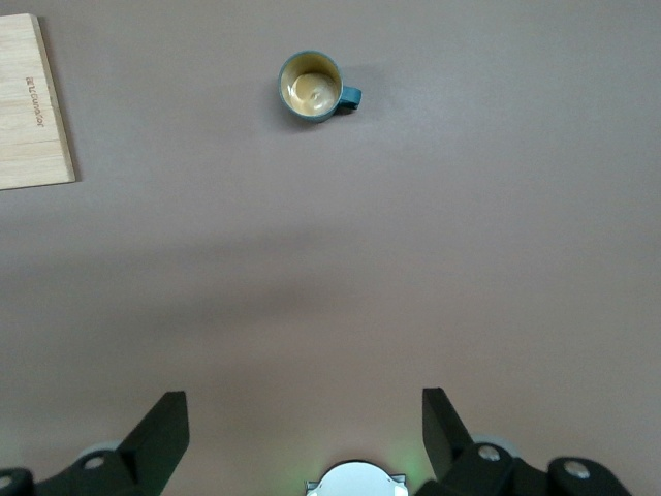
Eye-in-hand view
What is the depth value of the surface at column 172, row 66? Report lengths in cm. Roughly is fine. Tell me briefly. 59 cm.
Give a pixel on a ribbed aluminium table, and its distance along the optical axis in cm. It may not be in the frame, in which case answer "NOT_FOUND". NOT_FOUND
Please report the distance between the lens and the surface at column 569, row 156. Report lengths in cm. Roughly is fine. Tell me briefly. The surface at column 569, row 156 sits about 61 cm away.
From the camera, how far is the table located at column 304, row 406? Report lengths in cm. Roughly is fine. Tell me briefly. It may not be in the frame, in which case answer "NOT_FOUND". About 71 cm.
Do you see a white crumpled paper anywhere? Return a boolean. False
